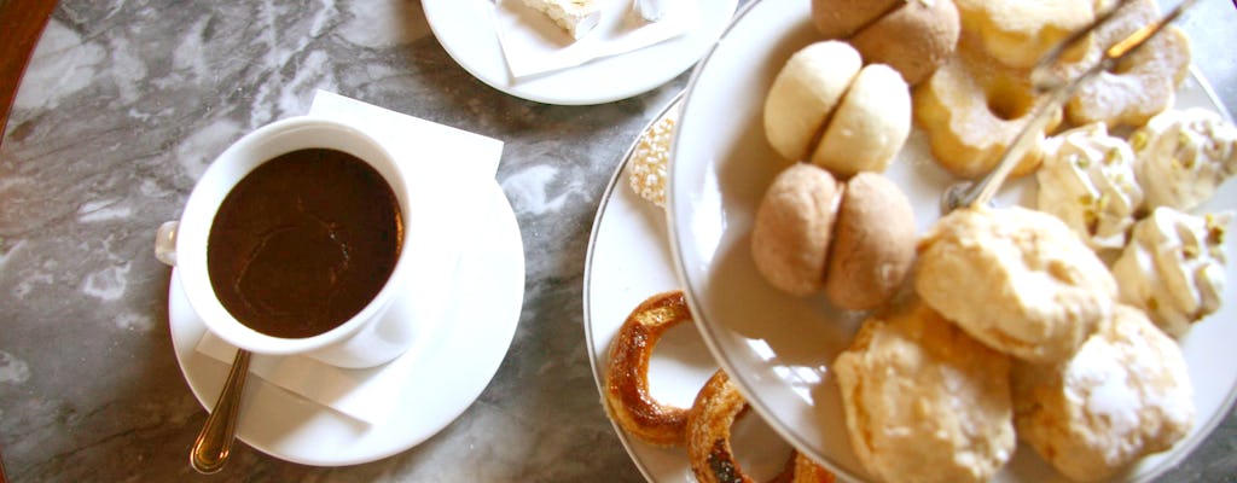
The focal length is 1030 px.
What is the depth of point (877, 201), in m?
0.298
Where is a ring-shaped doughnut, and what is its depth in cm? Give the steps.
Location: (636, 372)
Endpoints: (640, 438), (650, 297)
Apparent size = √((650 − 640)² + (438 − 297)²) = 141 px
Real size ≈ 5.9 cm
Distance = focal length × real size / apparent size = 1030 × 5.9 / 141 = 43.1 cm
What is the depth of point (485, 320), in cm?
43.7
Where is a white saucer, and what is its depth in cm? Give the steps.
Location: (425, 380)
Endpoints: (238, 425), (522, 304)
Apparent size = √((522 − 238)² + (425 − 304)²) = 309 px
Real size ≈ 12.9 cm
Distance = focal length × real size / apparent size = 1030 × 12.9 / 309 = 43.0 cm
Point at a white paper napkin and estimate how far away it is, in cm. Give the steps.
Location: (457, 207)
Endpoints: (320, 401), (445, 127)
Apparent size = √((445 − 320)² + (401 − 127)²) = 301 px
Real size ≈ 12.8 cm
Distance = focal length × real size / apparent size = 1030 × 12.8 / 301 = 43.8 cm
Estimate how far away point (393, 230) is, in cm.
38.7
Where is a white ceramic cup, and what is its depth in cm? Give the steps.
Location: (358, 330)
Endpoints: (202, 176), (424, 330)
Apparent size = √((424 − 202)² + (330 − 176)²) = 270 px
Real size ≈ 10.0 cm
Distance = focal length × real size / apparent size = 1030 × 10.0 / 270 = 38.1 cm
